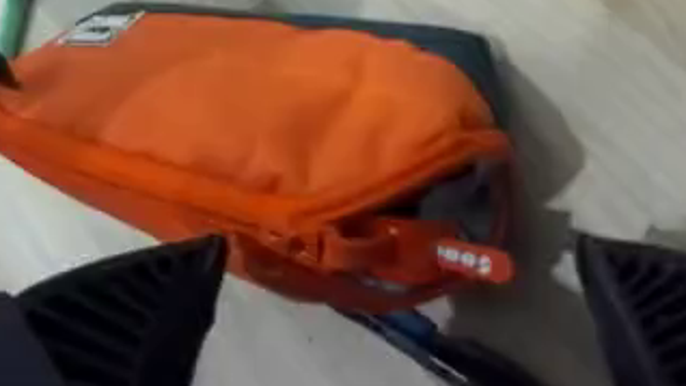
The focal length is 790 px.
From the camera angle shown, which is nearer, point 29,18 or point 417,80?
point 417,80

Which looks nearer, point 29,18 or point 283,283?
point 283,283

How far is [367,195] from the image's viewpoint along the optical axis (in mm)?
203

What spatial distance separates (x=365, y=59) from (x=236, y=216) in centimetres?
5.9

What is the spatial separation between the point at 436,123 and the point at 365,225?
3.3 cm

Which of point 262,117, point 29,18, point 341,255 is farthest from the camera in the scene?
point 29,18

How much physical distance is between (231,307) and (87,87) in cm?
12.6

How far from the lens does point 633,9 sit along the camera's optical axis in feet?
0.740

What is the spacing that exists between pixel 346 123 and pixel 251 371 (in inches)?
6.58

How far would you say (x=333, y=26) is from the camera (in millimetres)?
259

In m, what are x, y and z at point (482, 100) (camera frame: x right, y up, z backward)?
(0.041, 0.027, -0.227)

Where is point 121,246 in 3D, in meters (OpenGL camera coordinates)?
(-0.109, -0.027, -0.401)

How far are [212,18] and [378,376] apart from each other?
0.476 ft

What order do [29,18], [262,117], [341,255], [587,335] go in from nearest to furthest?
[341,255] → [262,117] → [587,335] → [29,18]

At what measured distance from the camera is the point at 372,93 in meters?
0.217

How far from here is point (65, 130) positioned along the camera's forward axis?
0.821 feet

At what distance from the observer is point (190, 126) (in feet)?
0.754

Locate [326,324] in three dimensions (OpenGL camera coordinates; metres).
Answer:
(-0.006, -0.052, -0.314)

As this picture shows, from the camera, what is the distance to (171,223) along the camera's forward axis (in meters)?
0.235

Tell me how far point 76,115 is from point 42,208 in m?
0.214

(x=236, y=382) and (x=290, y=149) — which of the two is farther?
(x=236, y=382)

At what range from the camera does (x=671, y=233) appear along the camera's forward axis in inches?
8.77

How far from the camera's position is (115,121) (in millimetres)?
243
